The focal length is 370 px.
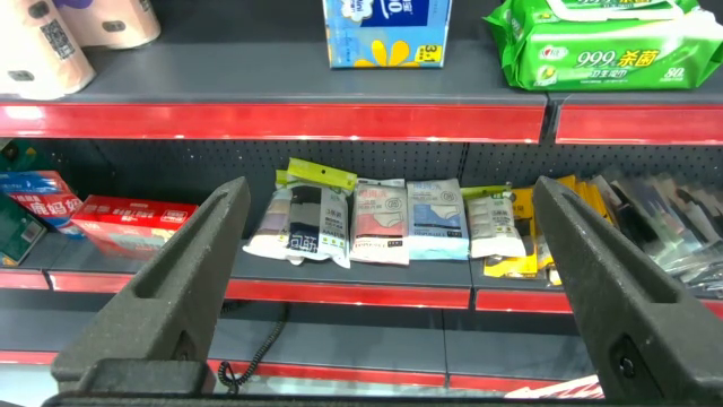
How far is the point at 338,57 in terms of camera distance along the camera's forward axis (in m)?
0.43

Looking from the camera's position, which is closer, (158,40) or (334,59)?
(334,59)

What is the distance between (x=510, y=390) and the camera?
1.01 meters

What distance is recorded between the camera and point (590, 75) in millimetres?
385

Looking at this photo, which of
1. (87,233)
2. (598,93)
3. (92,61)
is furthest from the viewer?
(87,233)

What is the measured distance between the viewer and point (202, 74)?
1.484 feet

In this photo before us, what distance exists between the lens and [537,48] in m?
0.37

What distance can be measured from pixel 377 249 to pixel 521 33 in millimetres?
473

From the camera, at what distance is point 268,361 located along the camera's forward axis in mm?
1026

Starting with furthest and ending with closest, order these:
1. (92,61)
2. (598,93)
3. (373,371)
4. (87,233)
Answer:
(373,371) → (87,233) → (92,61) → (598,93)

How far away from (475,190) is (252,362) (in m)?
0.74

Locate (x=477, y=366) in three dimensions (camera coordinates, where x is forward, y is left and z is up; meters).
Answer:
(1.031, -0.335, -0.463)

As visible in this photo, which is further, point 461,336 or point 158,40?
point 461,336

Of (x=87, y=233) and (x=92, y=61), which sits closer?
(x=92, y=61)

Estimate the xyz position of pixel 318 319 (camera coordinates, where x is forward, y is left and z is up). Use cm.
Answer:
(109.5, 11.6, -34.9)

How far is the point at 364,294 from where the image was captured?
2.427ft

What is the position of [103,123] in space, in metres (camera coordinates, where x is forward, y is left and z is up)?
(0.435, 0.298, 0.091)

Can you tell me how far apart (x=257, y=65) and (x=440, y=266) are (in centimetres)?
50.9

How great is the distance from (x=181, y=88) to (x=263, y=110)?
0.11m

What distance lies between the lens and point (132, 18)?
49.1 centimetres

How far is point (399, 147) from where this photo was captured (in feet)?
2.70

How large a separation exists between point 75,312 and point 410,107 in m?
1.21

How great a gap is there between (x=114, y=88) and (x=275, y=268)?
43.2cm
